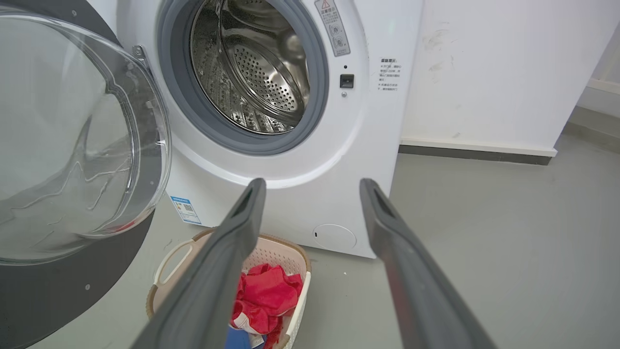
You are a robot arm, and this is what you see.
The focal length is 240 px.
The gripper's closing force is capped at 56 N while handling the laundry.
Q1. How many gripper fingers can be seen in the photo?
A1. There are two gripper fingers in view.

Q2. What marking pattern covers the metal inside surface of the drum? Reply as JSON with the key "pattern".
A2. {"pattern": "small round holes"}

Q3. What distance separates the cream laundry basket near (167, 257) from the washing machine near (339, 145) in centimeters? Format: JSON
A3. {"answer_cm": 42.8}

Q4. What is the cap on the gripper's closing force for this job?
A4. The closing force is capped at 56 N.

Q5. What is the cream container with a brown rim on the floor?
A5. A laundry basket

